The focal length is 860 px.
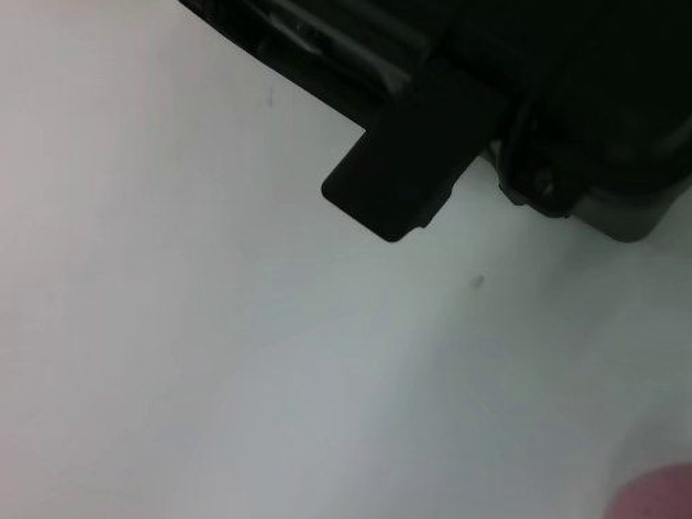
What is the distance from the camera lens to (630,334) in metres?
0.305

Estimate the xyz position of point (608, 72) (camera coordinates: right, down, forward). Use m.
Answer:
(0.062, -0.044, 0.203)

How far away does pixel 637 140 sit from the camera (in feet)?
0.670

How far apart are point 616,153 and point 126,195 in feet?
0.771

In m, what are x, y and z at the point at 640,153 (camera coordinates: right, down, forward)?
(0.070, -0.025, 0.205)

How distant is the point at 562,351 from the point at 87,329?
0.201 metres

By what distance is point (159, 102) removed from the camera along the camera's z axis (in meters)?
0.381

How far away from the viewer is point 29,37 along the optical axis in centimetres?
41.2

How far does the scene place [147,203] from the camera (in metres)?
0.373

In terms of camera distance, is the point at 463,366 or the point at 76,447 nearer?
the point at 463,366

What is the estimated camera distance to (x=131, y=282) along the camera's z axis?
370 millimetres

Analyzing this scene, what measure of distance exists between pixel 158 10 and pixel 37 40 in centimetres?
6.5

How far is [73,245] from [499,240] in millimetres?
189

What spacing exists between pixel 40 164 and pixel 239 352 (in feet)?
0.446

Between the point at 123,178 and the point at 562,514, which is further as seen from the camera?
the point at 123,178

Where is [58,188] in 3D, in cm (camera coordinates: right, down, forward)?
(-13.1, -3.2, 39.1)

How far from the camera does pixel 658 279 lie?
305 mm

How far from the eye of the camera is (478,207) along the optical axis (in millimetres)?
324

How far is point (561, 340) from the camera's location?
311 millimetres

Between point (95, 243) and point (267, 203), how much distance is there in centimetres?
8.4

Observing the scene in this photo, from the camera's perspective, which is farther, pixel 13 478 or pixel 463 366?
pixel 13 478
